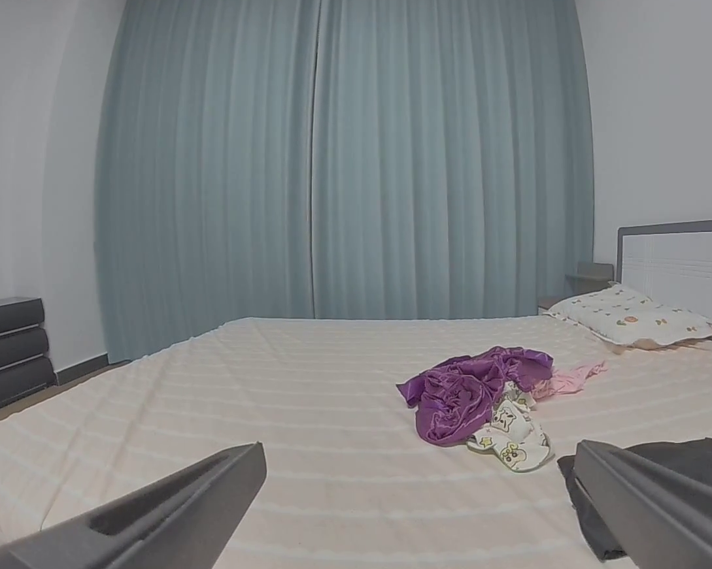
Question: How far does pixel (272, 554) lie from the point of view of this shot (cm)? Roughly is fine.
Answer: About 33 cm.

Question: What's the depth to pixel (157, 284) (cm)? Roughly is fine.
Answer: About 215 cm.

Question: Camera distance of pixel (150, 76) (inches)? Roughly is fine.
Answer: About 79 in.

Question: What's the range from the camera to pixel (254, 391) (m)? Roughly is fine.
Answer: About 0.82 m.

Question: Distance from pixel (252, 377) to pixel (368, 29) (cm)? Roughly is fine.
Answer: About 204 cm.

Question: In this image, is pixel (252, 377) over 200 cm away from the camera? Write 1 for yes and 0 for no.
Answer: 0

